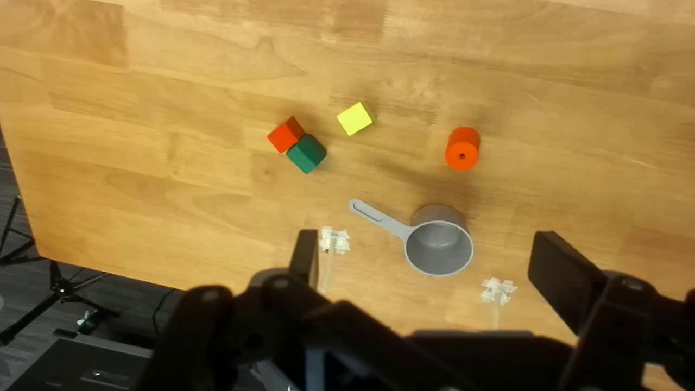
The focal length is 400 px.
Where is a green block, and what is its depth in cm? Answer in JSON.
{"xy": [307, 153], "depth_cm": 49.8}
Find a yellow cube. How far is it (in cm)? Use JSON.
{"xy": [355, 118], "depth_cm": 47.4}
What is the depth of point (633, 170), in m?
0.47
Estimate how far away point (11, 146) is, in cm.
61.1
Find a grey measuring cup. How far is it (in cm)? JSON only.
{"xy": [441, 215], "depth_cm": 50.6}
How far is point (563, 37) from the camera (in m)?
0.42
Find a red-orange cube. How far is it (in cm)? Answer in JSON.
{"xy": [286, 134], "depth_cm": 49.1}
